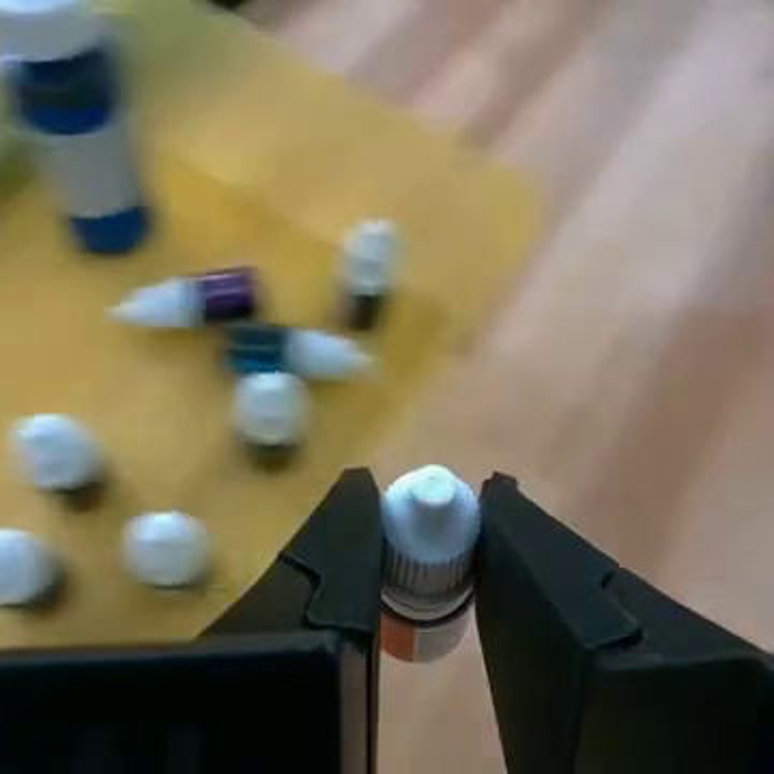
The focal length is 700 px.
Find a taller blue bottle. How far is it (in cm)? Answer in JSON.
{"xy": [50, 39], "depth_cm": 18.3}
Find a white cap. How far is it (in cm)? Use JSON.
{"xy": [166, 547], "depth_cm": 18.2}
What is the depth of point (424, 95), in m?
0.31
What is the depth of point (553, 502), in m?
0.24
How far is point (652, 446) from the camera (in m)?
0.25
